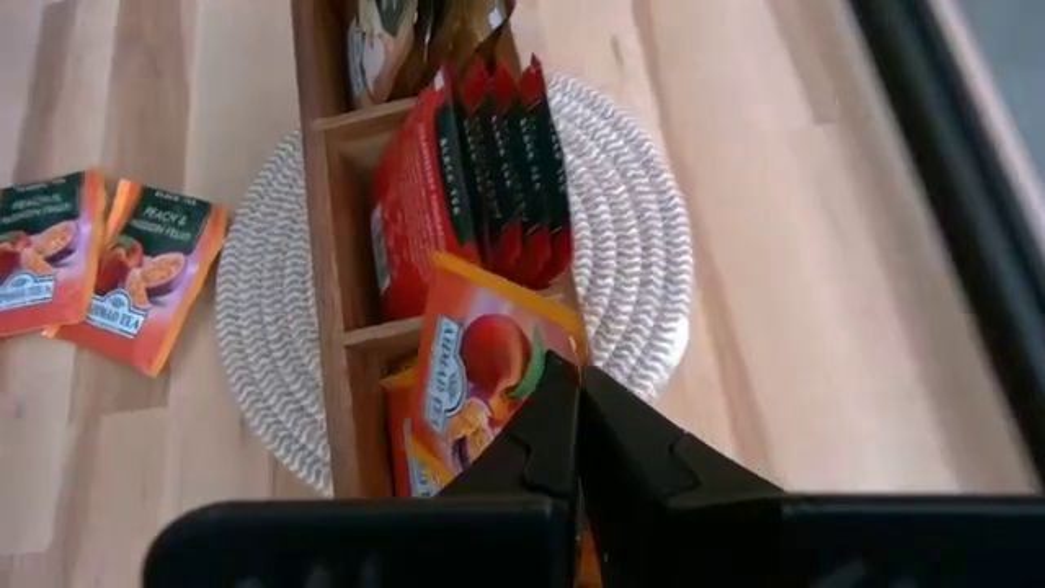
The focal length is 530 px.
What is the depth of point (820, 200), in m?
0.216
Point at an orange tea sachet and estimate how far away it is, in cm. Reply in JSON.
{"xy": [165, 229], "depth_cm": 23.4}
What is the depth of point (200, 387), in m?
0.217
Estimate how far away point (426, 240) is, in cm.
15.6
